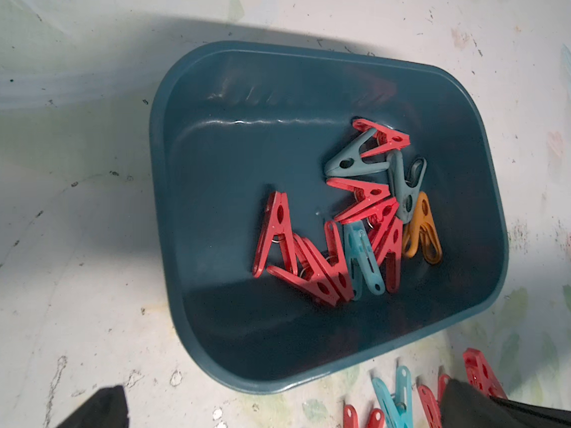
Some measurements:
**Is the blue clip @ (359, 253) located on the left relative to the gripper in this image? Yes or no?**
no

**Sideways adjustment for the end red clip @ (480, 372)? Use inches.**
6.8 in to the right

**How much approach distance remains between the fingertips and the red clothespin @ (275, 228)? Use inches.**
5.2 in

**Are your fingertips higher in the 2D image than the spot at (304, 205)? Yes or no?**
no

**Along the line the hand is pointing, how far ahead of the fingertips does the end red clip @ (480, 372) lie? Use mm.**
138 mm

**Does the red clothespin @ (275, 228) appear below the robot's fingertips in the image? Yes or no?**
no

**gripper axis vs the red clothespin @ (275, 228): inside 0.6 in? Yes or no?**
no

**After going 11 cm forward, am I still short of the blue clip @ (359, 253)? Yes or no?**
yes

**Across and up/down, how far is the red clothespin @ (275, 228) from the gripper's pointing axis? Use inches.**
0.2 in to the left, 1.3 in down

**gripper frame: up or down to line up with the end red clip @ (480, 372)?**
down

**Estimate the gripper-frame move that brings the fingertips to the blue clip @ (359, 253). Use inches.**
2.2 in to the right, 2.3 in down, 5.5 in forward

